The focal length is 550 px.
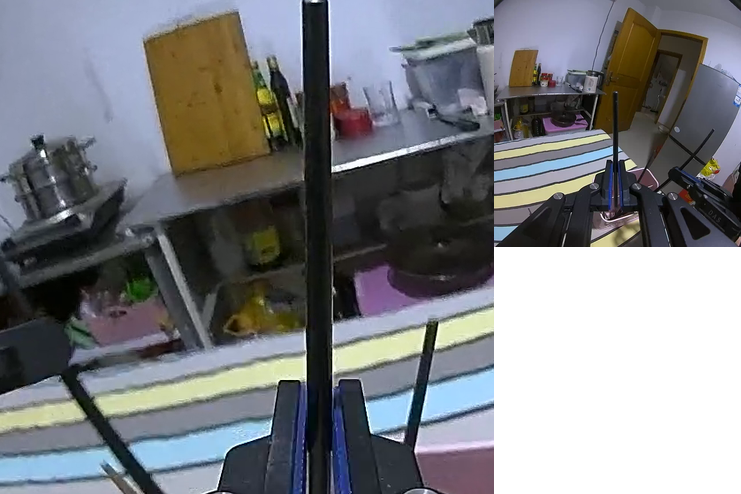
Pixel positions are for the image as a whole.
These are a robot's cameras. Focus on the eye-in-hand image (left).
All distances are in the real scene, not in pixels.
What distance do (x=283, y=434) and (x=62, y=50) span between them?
1.771m

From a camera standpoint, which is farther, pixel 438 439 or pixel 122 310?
pixel 122 310

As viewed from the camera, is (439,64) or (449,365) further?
(439,64)

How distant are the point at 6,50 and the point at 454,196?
1.517 meters

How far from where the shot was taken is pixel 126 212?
1.542 metres

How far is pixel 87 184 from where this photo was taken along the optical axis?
149.1 centimetres

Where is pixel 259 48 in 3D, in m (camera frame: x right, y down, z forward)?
(0.027, -0.594, 1.562)

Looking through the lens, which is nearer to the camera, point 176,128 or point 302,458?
point 302,458

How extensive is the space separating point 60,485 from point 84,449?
0.056 m

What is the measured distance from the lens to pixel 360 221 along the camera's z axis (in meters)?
1.591

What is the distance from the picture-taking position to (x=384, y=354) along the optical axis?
54.2cm

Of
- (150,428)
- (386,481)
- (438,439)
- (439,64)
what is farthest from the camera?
(439,64)

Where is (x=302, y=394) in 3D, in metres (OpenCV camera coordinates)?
(0.012, 0.032, 0.114)

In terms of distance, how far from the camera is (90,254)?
1321mm

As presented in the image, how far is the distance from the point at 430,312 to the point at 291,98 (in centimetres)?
110.4

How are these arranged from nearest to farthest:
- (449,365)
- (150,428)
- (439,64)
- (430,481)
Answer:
1. (430,481)
2. (449,365)
3. (150,428)
4. (439,64)

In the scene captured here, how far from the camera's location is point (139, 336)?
139.8 centimetres

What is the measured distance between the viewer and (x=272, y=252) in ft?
5.333

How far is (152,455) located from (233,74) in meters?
1.247

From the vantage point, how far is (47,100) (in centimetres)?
168.2

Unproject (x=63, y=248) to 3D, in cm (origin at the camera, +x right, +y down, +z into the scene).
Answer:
(-48.4, 0.1, 137.4)

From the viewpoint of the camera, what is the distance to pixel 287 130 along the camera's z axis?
1.580m

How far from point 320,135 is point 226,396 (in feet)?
1.649
